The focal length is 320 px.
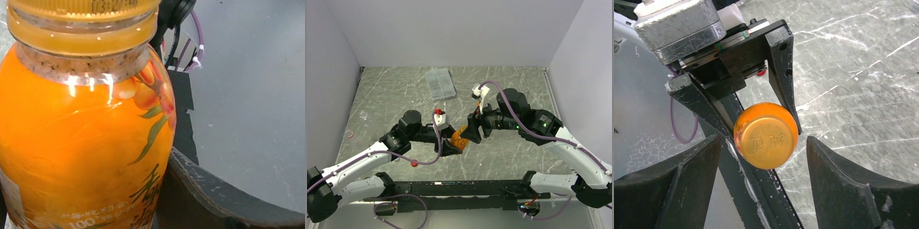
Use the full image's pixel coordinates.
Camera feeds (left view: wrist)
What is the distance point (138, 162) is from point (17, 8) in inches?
2.00

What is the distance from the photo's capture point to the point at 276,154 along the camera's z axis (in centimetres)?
50.0

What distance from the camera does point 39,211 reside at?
0.096 metres

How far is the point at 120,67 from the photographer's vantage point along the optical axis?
0.081 metres

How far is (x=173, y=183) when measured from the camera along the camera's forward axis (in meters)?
0.106

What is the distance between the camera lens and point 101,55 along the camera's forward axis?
74 millimetres

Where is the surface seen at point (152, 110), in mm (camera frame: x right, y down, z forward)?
(0, -1, 89)

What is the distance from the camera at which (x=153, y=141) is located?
0.301ft

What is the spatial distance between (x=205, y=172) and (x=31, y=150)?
0.174 ft

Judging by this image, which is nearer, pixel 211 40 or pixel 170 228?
pixel 170 228

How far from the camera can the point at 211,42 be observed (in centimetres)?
57.6

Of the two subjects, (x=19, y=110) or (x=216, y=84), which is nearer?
(x=19, y=110)

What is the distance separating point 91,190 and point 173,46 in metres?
0.405

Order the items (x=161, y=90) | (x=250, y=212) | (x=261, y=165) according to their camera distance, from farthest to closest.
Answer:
(x=261, y=165) → (x=161, y=90) → (x=250, y=212)

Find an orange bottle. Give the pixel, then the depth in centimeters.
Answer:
(81, 148), 8.2 centimeters

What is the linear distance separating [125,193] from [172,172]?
0.063 feet

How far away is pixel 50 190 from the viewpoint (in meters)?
0.089

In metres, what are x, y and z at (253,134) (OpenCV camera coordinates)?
(0.145, 0.029, 0.502)
